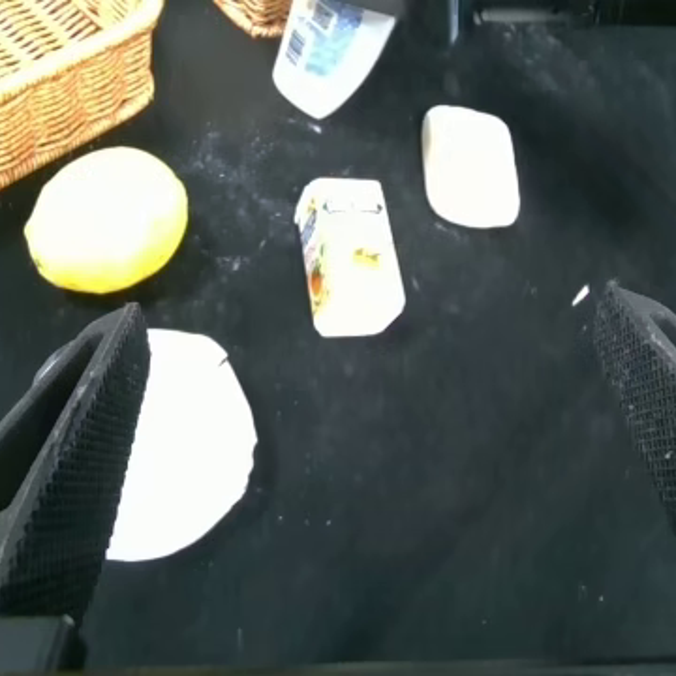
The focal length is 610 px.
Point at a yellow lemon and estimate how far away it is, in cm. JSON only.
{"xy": [106, 224], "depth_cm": 28.0}
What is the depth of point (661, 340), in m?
0.10
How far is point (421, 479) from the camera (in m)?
0.33
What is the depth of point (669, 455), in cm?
9.9
